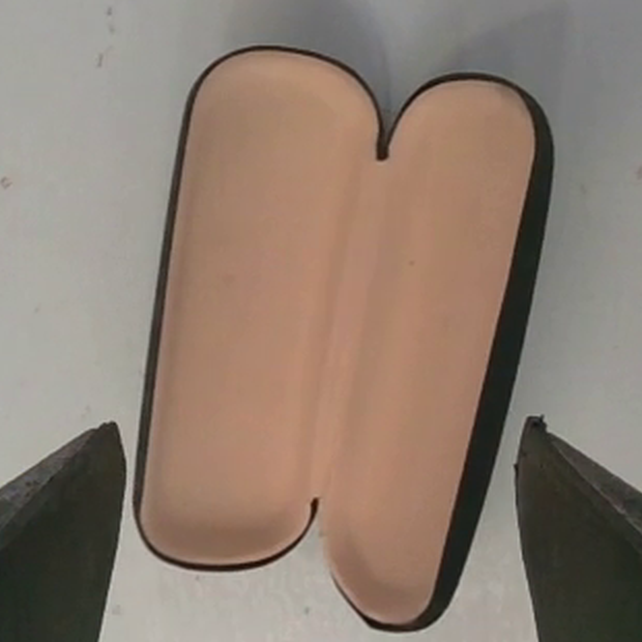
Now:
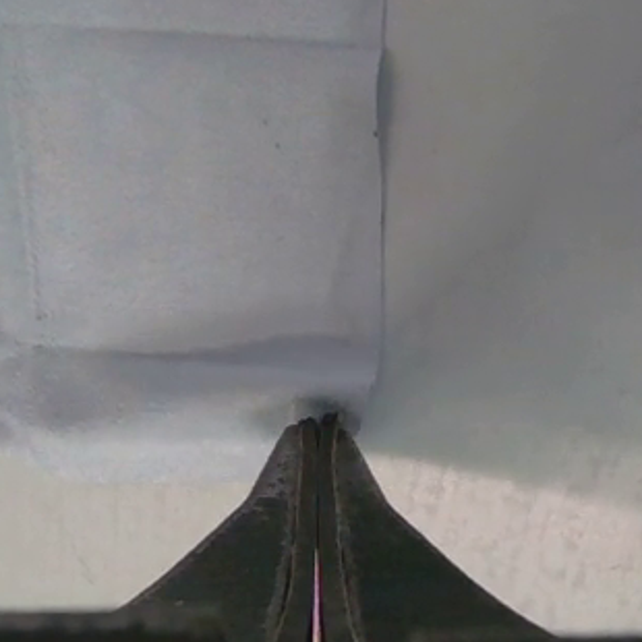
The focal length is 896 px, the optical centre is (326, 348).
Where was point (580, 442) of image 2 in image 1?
out of view
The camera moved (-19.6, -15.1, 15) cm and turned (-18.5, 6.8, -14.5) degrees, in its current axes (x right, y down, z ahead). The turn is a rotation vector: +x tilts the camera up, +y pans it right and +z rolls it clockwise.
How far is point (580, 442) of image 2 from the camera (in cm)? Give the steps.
In image 1: out of view, so can't triangulate
Depth by eye ≈ 14.5 cm
